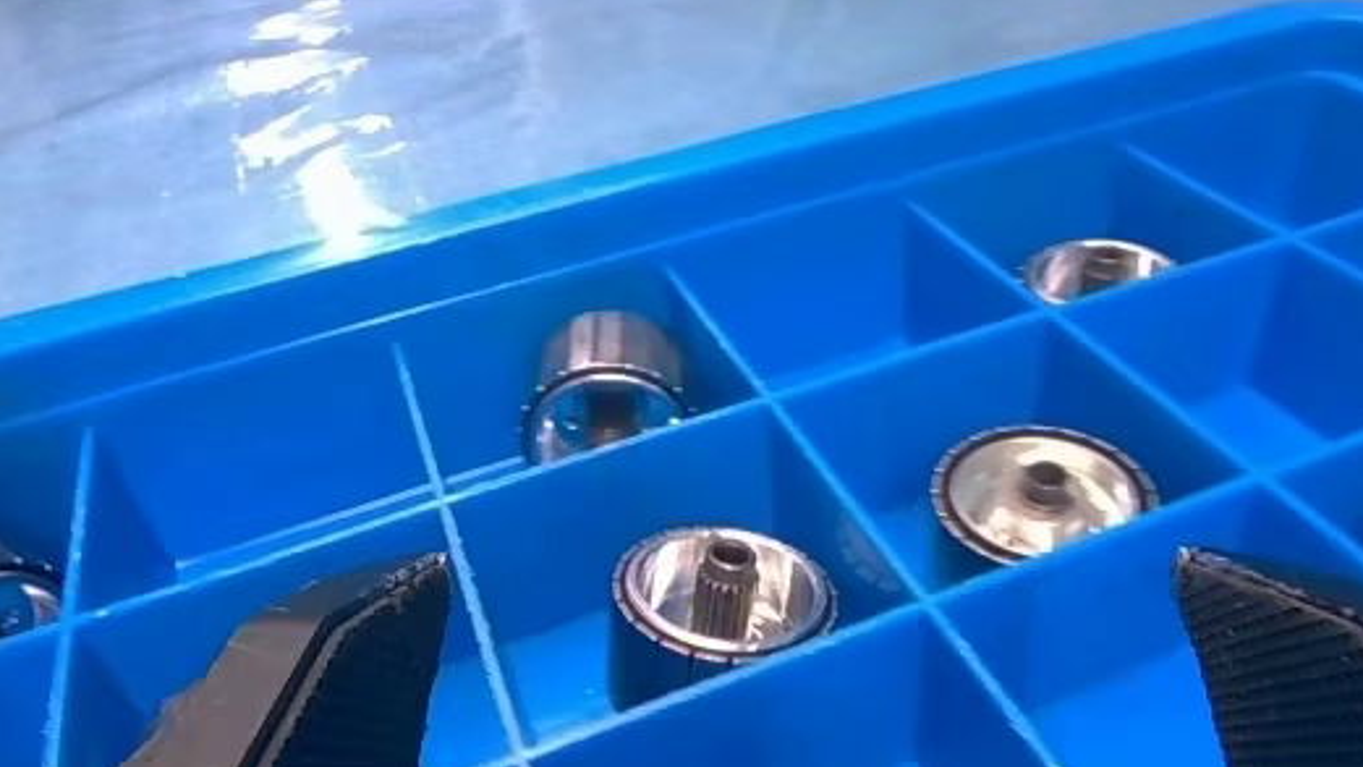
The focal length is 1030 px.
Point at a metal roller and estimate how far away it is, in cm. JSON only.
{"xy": [613, 375], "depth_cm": 18.1}
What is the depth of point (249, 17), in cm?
49.1
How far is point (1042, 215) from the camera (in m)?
0.223
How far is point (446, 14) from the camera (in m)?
0.470
